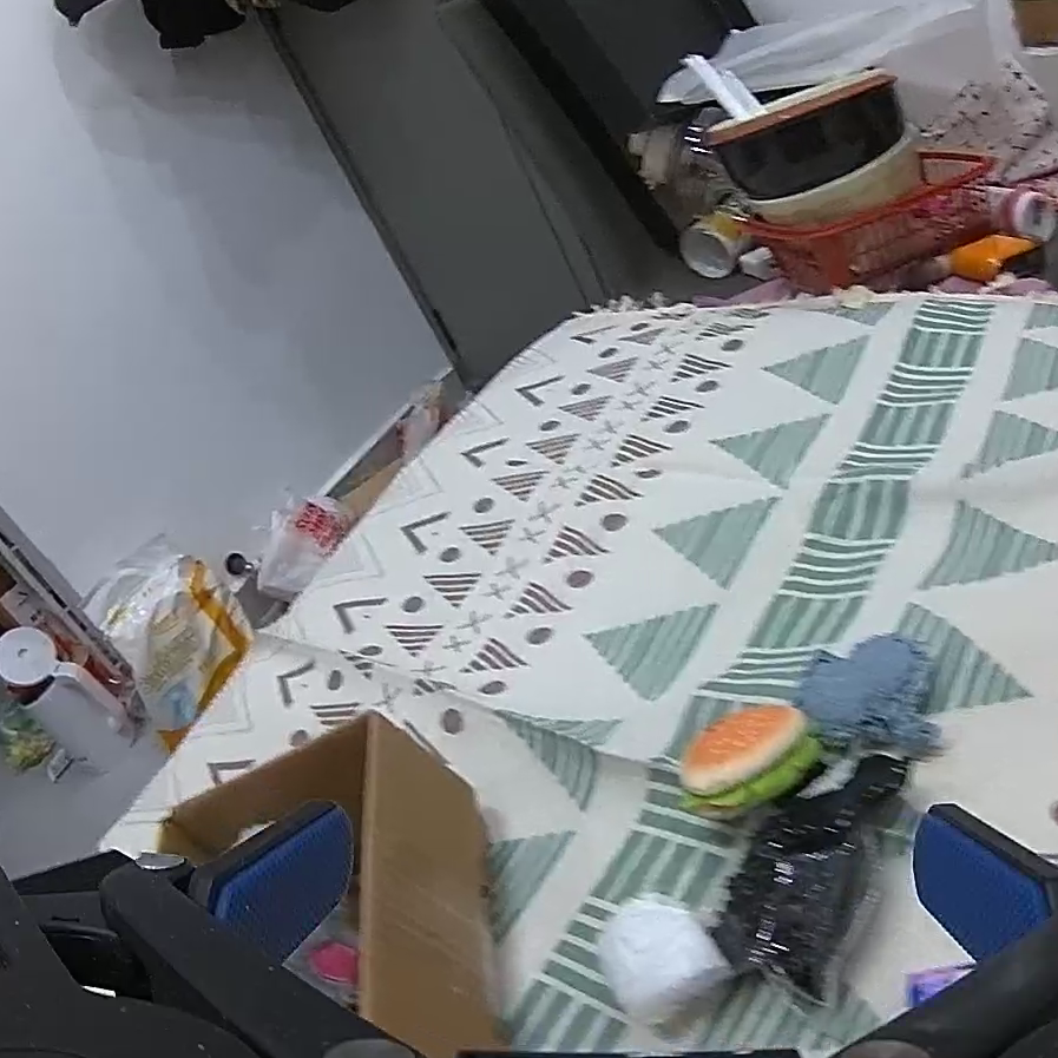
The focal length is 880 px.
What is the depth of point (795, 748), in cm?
34.7
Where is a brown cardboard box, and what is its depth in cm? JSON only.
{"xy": [416, 821], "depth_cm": 36.1}
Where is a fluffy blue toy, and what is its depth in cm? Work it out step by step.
Pixel: (862, 700)
Opposite edges: (800, 708), (929, 691)
Apparent size = sqrt((929 - 800)**2 + (708 - 691)**2) = 130 px
Real size ~ 5.5 cm
Depth = focal length * real size / apparent size = 880 * 5.5 / 130 = 37.2 cm
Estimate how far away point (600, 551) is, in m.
0.549
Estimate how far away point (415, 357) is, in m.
1.754
